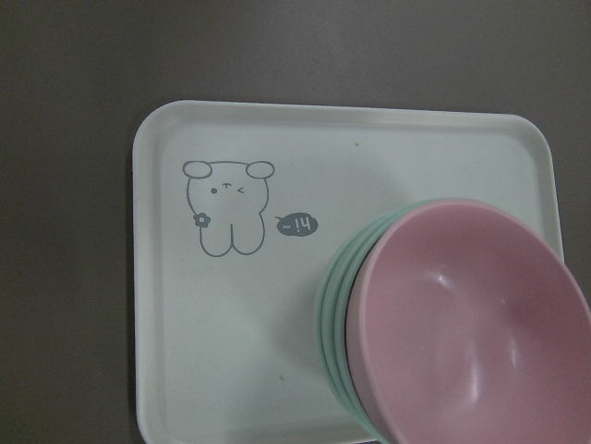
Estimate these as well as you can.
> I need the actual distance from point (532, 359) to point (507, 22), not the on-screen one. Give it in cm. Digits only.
27.2
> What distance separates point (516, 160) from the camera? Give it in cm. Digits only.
33.9
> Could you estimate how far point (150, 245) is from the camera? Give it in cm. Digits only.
26.5
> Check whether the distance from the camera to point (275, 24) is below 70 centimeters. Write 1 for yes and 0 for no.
1
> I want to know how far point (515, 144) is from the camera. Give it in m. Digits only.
0.340
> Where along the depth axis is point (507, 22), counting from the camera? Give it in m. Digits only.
0.354
